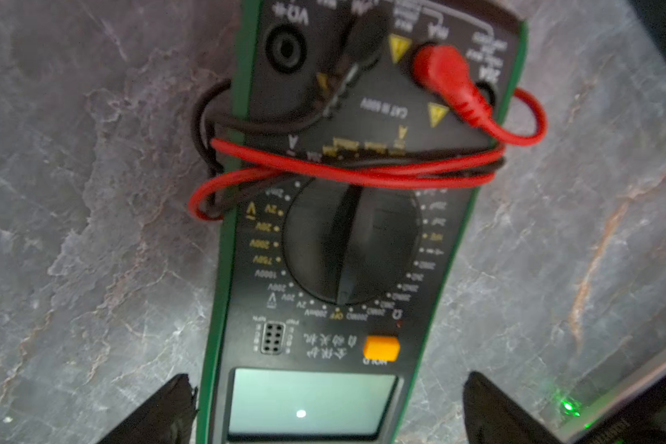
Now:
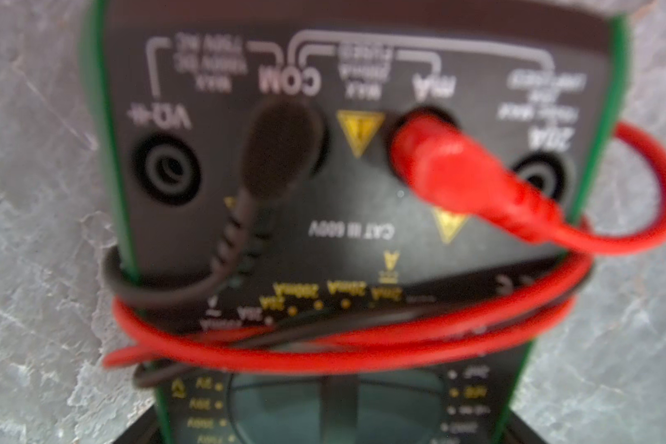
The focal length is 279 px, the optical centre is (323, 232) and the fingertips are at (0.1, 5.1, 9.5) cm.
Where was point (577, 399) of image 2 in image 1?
[466, 282]
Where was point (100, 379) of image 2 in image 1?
[83, 248]
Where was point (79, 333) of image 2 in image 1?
[69, 201]
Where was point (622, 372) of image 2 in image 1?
[495, 262]
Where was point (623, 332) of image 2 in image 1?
[495, 230]
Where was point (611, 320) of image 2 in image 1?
[487, 220]
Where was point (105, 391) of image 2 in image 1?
[86, 261]
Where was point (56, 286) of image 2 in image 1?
[52, 153]
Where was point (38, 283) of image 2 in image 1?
[36, 149]
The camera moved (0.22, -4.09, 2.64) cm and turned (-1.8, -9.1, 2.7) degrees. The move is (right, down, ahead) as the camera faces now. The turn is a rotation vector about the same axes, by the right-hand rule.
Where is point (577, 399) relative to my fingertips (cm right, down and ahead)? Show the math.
Same point in image 1: (466, 282)
Lens distortion: small
Without the rotation = (466, 282) rotated by (1.8, 9.1, -2.7) degrees = (529, 269)
Disparity in y = 269 - 399 = -130 px
Pixels from centre = 269 - 232 = 37 px
Depth = (focal length * move down - pixels from centre * move ahead) / disparity = (279 * (-4.09) - 37 * 2.64) / (-130) = (-1141.11 - 97.68) / (-130) = -1238.79 / (-130) = 9.5 cm
Right of the camera: about 8.7 cm
Down from the camera: about 5.3 cm
From the fingertips = (right, down, depth) - fingertips = (8.7, 5.3, 9.5) - (0.1, 5.1, 9.5) = (8.6, 0.2, 0.0) cm
Would closing now pinch that exact spot? no
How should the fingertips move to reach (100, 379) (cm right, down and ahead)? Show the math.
Same point in image 1: (83, 248)
Lens distortion: small
Without the rotation = (83, 248) rotated by (1.8, 9.1, -2.7) degrees = (152, 247)
Disparity in y = 247 - 379 = -132 px
Pixels from centre = 247 - 232 = 15 px
Depth = (focal length * move down - pixels from centre * move ahead) / disparity = (279 * (-4.09) - 15 * 2.64) / (-132) = (-1141.11 - 39.6) / (-132) = -1180.71 / (-132) = 8.9 cm
Right of the camera: about -7.2 cm
Down from the camera: about 4.4 cm
From the fingertips = (right, down, depth) - fingertips = (-7.2, 4.4, 8.9) - (0.1, 5.1, 9.5) = (-7.3, -0.7, -0.6) cm
Would closing now pinch that exact spot? no
